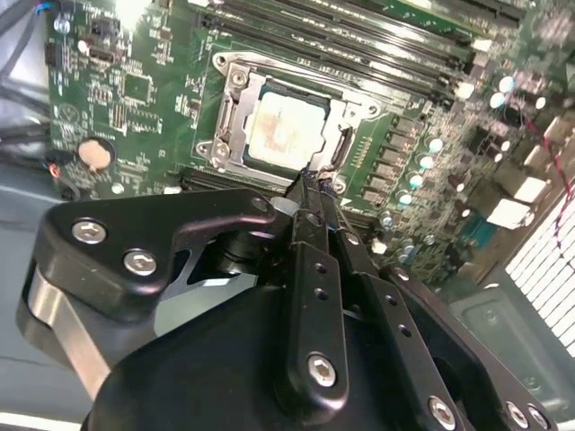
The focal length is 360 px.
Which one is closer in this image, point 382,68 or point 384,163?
point 382,68

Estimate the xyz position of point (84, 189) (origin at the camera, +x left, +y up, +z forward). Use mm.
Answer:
(140, 17, 247)

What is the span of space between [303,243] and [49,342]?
0.207 ft

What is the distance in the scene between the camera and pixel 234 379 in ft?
0.199

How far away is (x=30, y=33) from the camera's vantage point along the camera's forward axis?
0.678 ft

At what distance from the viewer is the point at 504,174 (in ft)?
0.746

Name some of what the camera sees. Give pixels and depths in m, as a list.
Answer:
- cpu cover (228,94): 0.207 m

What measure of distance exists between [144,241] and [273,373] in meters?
0.037

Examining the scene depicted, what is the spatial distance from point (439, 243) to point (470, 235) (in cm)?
2.2

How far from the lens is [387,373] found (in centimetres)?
7.3

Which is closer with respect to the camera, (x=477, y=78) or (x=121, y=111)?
(x=477, y=78)

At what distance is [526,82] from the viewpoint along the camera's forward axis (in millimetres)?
207

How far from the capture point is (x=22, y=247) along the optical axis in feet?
0.666

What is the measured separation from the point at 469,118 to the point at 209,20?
16.3 centimetres

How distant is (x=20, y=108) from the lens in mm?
234

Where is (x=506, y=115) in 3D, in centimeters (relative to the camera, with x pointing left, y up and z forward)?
(-13.2, 5.9, 21.2)

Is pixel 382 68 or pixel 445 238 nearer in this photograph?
pixel 382 68

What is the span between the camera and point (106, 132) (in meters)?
0.226
